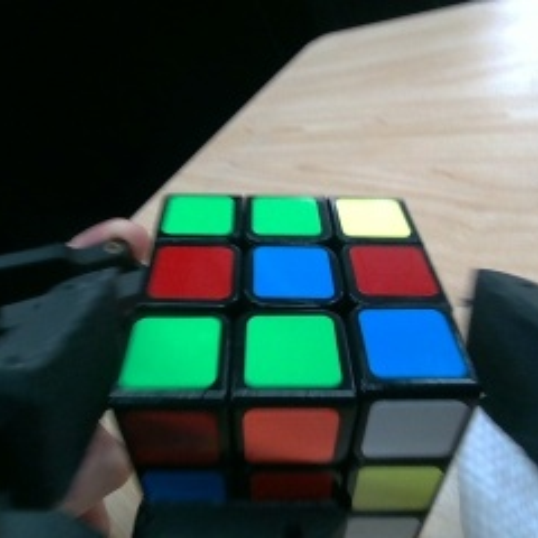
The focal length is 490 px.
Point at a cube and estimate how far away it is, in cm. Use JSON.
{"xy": [288, 326], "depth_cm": 7.4}
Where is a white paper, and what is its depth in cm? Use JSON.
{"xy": [518, 471], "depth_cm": 16.6}
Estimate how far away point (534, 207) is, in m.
0.252
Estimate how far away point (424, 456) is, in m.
0.086
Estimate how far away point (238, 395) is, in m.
0.074
